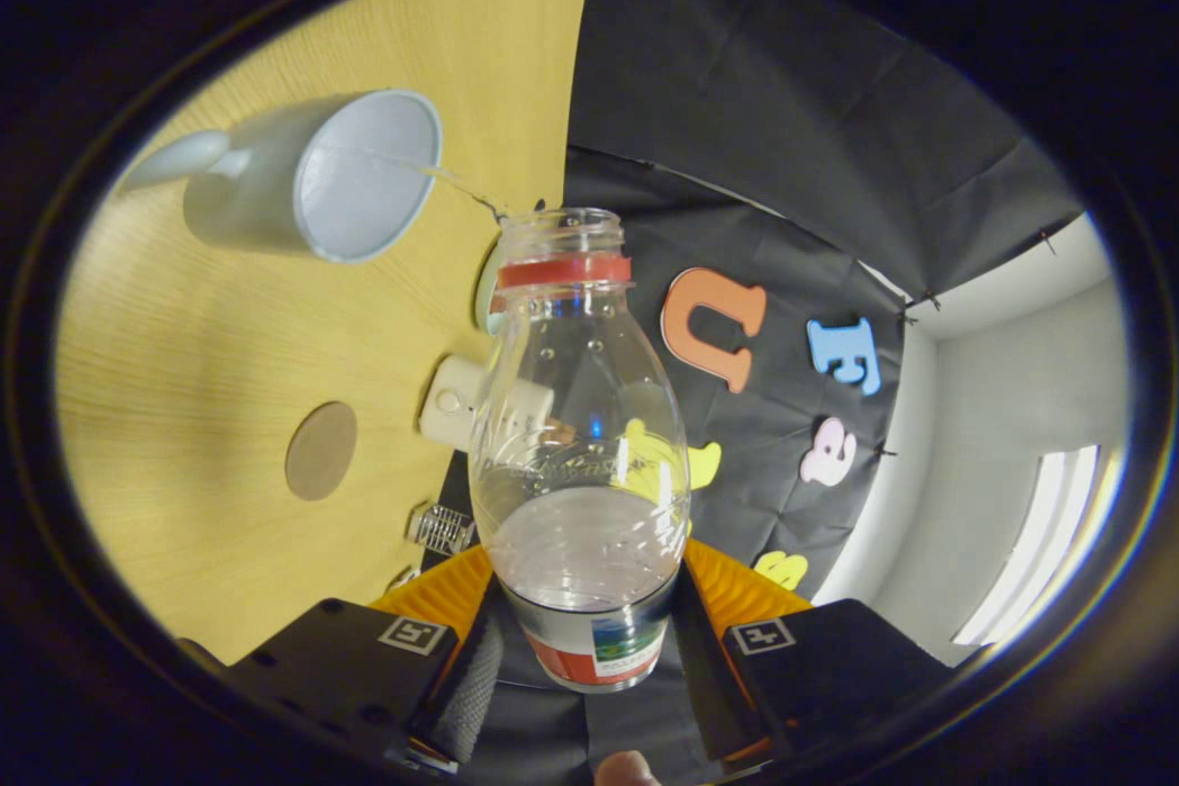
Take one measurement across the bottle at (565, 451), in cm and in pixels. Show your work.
Physical size ≈ 5.9 cm
Edge pixels: (469, 456), (686, 446)
Apparent size = √((686 - 469)² + (456 - 446)²) = 217 px
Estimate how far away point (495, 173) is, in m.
0.440
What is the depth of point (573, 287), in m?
0.086
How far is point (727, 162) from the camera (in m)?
0.799
